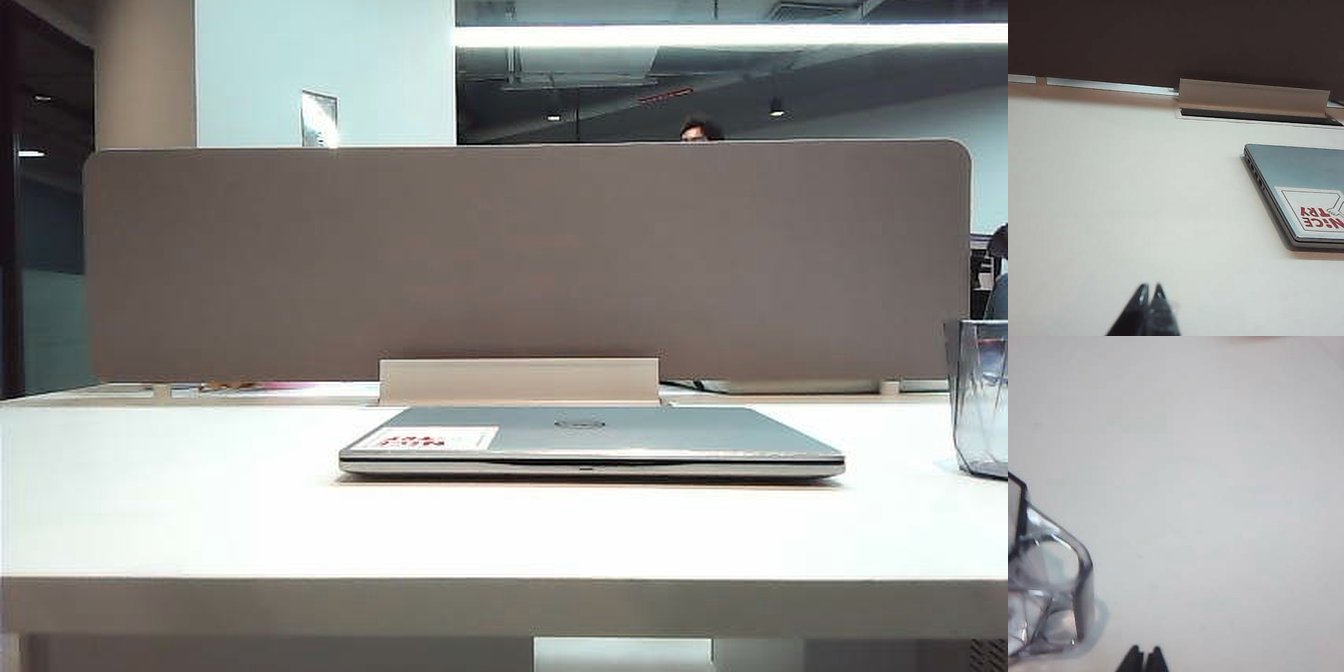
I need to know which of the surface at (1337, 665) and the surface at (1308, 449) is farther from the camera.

The surface at (1308, 449)

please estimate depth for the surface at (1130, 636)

25.3 cm

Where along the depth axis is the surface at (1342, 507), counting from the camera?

32.5 cm

